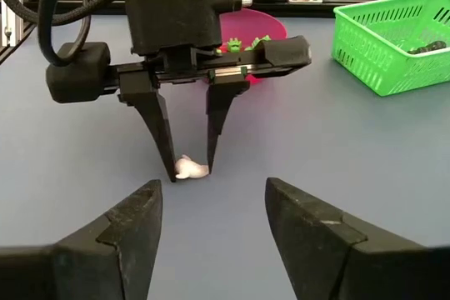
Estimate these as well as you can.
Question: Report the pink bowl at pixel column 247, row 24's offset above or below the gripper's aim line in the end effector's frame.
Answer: Move the gripper 3.2 inches up.

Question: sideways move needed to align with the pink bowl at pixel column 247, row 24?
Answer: Estimate: 2.6 inches to the right.

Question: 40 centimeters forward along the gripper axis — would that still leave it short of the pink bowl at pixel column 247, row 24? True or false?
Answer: false

